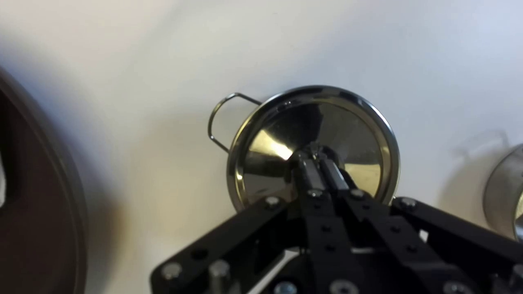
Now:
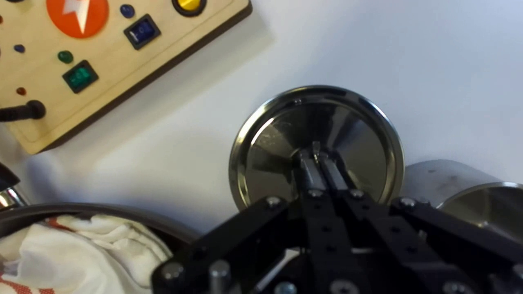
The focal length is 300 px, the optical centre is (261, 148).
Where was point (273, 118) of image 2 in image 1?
moved
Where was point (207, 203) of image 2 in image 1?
[52, 67]
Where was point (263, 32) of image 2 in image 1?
out of view
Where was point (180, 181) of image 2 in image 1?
[24, 29]
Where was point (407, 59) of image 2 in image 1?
out of view
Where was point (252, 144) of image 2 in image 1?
moved
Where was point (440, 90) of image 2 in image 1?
[335, 16]
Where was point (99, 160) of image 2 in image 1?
out of view
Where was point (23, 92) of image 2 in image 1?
out of view
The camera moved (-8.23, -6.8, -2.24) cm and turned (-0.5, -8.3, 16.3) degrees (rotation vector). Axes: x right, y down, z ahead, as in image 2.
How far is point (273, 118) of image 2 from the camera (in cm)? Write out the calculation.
In image 1: it moved, so can't triangulate
Depth ≈ 18.5 cm
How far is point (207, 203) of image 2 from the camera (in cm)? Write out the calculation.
In image 1: (52, 67)
Lens distortion: small
With the camera's turn undone = (52, 67) rotated by (0.5, 8.3, -16.3) degrees = (97, 122)
Parallax in x = 97 − 207 = -110 px
Pixels from centre = 97 − 261 = -164 px
Depth = (focal length × move right − pixels from centre × move ahead) ÷ parallax = (300 × (-8.23) − (-164) × (-2.24)) ÷ (-110) = (-2469 − 367.36) ÷ (-110) = -2836.36 ÷ (-110) = 25.8 cm
